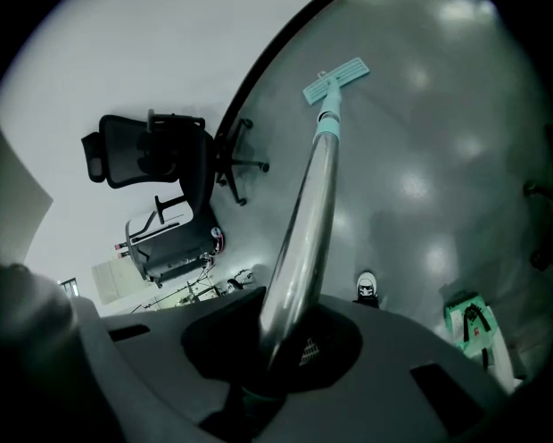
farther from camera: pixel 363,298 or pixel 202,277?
Pixel 202,277
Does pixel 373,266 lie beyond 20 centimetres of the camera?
Yes
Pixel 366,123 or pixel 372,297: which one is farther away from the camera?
Pixel 372,297
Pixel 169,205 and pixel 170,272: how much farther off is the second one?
~94.3 centimetres
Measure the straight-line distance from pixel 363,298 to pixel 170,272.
~250.0 centimetres
